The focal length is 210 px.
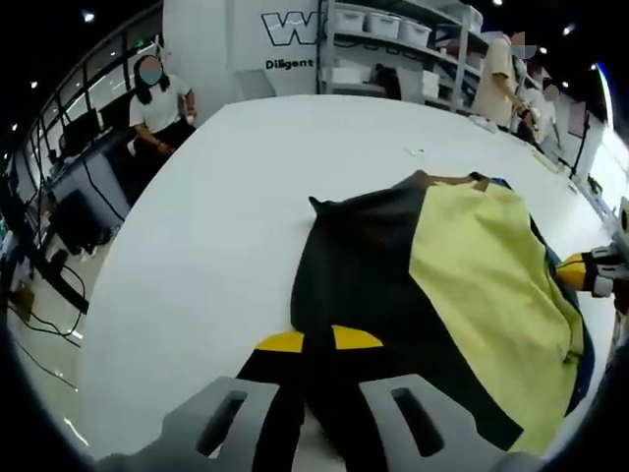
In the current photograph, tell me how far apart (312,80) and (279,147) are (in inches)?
89.46

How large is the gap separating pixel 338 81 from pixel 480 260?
6.363 ft

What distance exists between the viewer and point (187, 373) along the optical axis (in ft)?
0.319

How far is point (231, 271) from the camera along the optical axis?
6.15 inches

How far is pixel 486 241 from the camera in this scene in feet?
0.571

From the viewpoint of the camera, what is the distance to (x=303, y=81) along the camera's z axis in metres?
1.888

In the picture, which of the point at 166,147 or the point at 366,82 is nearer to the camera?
the point at 166,147

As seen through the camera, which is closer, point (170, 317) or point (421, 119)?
point (170, 317)

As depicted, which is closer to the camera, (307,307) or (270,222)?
(307,307)

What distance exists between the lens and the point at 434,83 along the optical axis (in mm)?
1590

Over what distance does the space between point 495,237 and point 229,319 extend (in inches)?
10.94

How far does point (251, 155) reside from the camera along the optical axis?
297 millimetres

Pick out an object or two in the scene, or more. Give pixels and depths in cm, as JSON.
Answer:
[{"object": "white table", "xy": [216, 226], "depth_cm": 19.1}, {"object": "garment", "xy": [432, 295], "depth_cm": 13.5}, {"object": "yellow panel", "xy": [491, 285], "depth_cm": 13.8}]

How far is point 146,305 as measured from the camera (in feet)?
0.416

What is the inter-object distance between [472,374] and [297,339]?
0.381 ft

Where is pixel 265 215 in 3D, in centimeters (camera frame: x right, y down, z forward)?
(-5.3, -2.0, 20.2)

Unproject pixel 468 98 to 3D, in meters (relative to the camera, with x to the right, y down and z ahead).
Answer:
(2.178, -2.002, 1.947)

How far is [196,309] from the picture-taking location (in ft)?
0.432
